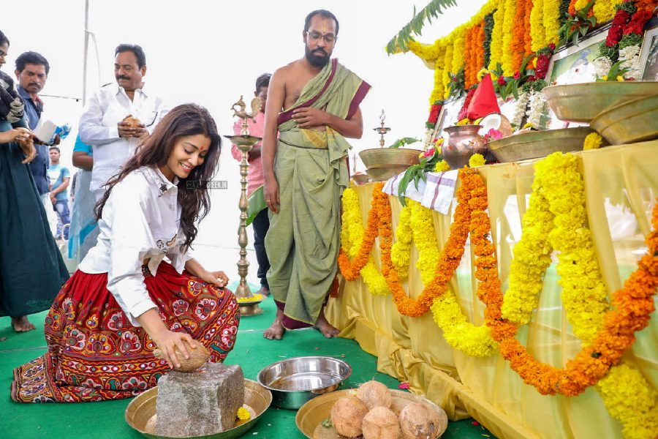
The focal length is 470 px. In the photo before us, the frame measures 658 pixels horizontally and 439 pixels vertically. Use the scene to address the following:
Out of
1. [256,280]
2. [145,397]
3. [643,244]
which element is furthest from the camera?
[256,280]

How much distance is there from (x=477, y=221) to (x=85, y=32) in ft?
28.8

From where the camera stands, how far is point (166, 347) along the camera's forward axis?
5.41ft

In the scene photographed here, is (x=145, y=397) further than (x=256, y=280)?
No

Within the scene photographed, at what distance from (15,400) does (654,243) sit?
8.58 ft

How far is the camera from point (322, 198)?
3.28 meters

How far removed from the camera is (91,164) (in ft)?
13.4

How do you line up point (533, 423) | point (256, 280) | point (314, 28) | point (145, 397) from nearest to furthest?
point (533, 423) < point (145, 397) < point (314, 28) < point (256, 280)

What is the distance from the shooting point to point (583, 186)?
4.60ft

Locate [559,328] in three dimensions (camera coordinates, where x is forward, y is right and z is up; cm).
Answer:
(151, 75, -35)

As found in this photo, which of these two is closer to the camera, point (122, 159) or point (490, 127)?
point (490, 127)

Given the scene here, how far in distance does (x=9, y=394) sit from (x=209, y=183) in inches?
55.7

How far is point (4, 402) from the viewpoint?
2.19 m

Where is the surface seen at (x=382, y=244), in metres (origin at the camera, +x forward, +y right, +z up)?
(2.78, 0.32, -0.15)

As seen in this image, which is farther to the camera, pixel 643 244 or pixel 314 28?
pixel 314 28

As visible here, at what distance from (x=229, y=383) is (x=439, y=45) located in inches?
163

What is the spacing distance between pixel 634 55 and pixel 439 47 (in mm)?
2421

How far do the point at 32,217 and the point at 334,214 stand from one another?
224 cm

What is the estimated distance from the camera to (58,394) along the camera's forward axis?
85.3 inches

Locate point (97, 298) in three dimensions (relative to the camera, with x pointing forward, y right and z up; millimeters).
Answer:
(2154, -1068, -366)

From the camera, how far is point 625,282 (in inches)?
48.2

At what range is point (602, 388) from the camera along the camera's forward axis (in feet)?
4.27

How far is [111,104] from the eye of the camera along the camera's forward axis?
3.79m
